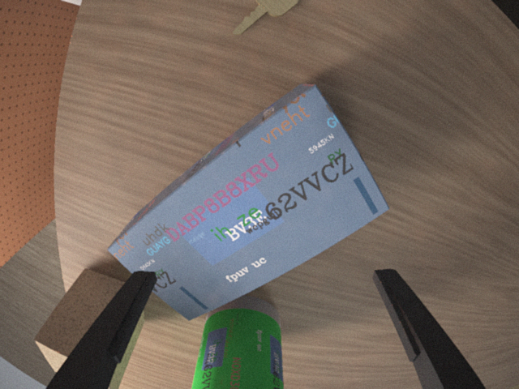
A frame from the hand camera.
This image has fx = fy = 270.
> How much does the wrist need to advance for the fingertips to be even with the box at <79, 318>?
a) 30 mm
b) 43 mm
a
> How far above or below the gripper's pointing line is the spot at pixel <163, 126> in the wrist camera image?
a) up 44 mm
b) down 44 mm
a
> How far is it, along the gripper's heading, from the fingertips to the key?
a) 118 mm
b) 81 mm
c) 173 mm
b
